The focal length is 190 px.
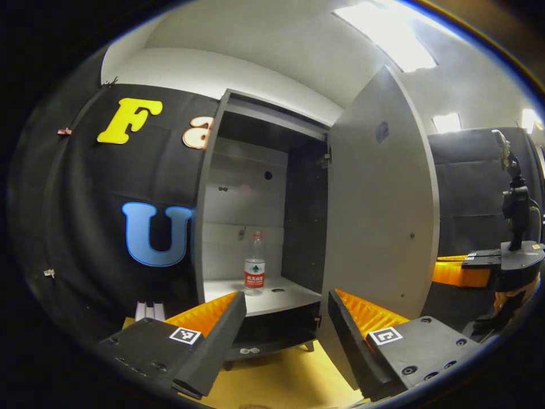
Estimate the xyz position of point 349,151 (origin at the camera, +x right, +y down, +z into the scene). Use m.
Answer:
(0.198, -0.156, 0.422)

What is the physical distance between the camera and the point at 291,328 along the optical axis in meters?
0.53

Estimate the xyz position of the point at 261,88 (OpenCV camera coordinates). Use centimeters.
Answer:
(-10.7, -106.9, 119.4)

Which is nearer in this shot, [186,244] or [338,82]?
[186,244]

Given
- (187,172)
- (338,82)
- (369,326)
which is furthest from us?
(338,82)

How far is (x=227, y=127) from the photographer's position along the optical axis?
1.773 feet

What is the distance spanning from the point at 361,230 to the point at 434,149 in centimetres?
136.0

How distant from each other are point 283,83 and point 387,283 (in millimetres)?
1797

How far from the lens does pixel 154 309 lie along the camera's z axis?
405 mm

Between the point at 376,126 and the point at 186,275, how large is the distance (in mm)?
886

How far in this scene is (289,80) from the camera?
1.38 meters

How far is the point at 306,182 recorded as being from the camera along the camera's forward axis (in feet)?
2.07

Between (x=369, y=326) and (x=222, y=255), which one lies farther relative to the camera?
(x=222, y=255)

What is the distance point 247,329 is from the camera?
1.686ft

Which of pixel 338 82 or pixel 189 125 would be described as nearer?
pixel 189 125

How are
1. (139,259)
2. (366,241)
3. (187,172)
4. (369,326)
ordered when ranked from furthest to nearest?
(187,172) → (139,259) → (366,241) → (369,326)

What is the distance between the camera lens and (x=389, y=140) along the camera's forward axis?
289 millimetres

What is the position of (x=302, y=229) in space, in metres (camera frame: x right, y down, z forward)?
(0.104, 0.097, 0.615)

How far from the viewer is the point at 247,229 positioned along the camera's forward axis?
0.68 m

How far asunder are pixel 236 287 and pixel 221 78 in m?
1.43

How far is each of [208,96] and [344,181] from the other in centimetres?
96.6

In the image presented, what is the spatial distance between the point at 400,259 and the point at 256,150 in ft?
2.19

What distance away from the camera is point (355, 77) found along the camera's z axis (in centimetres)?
137.1
